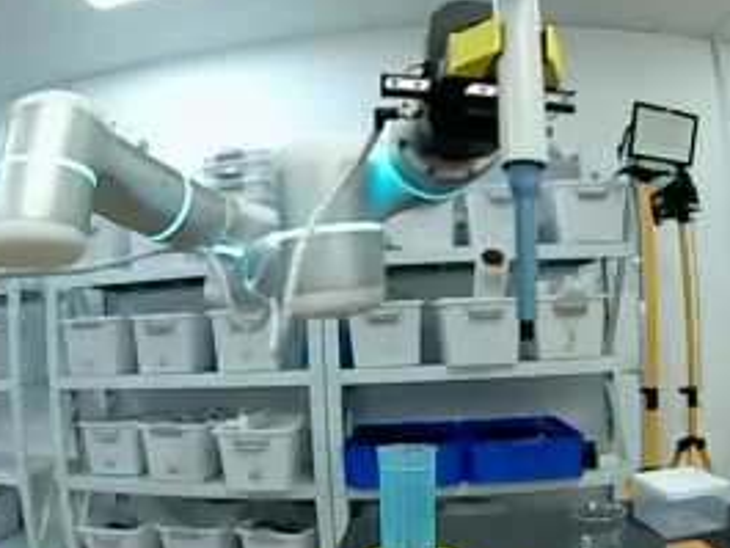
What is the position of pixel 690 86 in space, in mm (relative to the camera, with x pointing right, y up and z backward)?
(1646, 1027, -2575)

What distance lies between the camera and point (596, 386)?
2431 millimetres

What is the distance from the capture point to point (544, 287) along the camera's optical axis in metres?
1.992

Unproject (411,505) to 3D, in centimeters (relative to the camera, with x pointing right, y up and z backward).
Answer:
(0.9, -4.4, -10.5)

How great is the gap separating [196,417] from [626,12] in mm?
2708

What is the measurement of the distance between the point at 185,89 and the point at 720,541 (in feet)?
9.807

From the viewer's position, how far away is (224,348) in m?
2.127

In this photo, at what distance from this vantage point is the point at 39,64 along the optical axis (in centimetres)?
274.7

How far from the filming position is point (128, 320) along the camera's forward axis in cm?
221.9

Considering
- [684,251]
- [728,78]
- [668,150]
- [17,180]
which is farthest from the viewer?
[728,78]

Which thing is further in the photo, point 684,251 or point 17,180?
point 684,251

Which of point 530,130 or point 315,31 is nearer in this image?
point 530,130

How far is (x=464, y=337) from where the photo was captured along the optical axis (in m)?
1.945

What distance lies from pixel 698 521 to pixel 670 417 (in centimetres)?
198.5

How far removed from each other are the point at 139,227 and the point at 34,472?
7.094 feet

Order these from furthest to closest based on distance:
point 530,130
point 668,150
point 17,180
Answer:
point 668,150 > point 17,180 > point 530,130

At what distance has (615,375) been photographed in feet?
7.764

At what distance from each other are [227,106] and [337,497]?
76.80 inches

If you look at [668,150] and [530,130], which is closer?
[530,130]

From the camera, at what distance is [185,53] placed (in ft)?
9.516

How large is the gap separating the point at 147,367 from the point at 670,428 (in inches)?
90.39

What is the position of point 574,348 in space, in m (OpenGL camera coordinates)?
(0.746, -0.256, -1.969)

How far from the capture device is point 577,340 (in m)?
1.964
